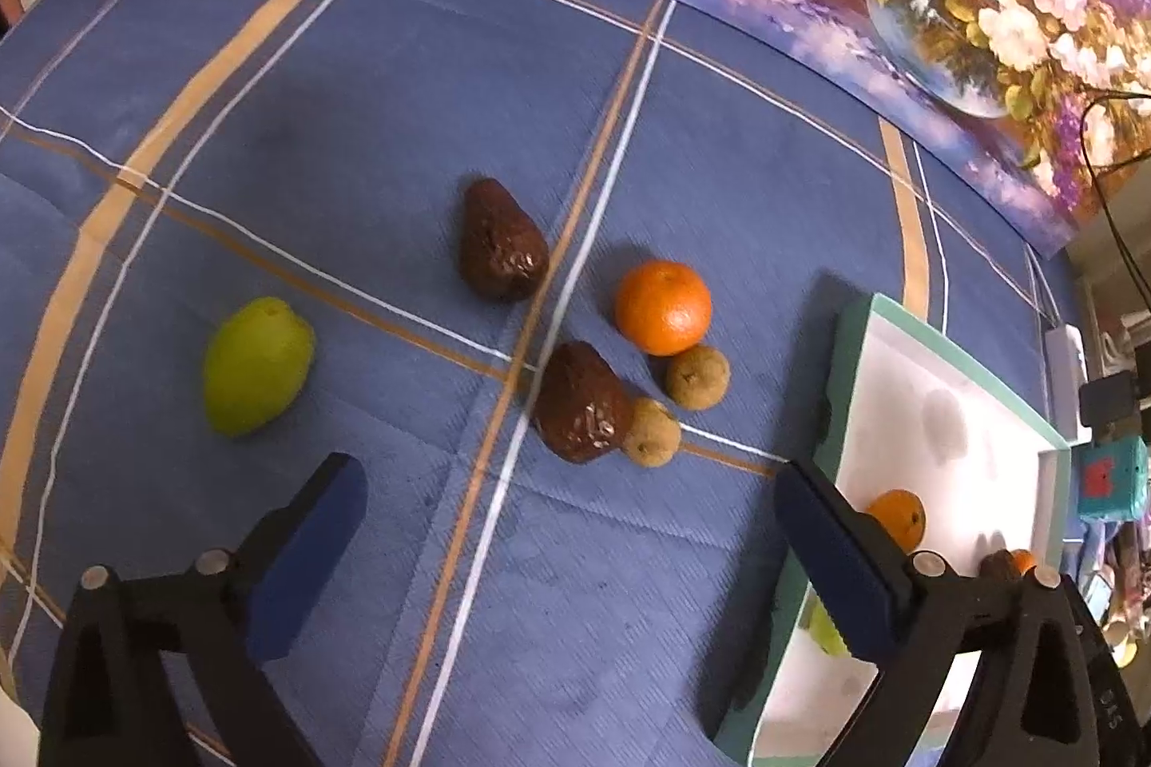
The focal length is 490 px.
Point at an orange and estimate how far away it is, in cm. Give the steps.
Pixel: (661, 300)
Endpoints: (615, 308), (711, 308)
Size in pixels = 711 - 615 = 96 px
Actual size: about 3.8 cm
Distance from the camera = focal length * actual size / size in pixels = 490 * 3.8 / 96 = 19.4 cm
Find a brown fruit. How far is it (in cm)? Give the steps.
Pixel: (502, 246)
Endpoints: (461, 239), (545, 239)
Size in pixels = 545 - 461 = 84 px
Actual size: about 3.2 cm
Distance from the camera = focal length * actual size / size in pixels = 490 * 3.2 / 84 = 18.7 cm
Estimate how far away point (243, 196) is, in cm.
18.6
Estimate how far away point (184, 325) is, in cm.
16.2
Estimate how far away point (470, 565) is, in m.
0.161
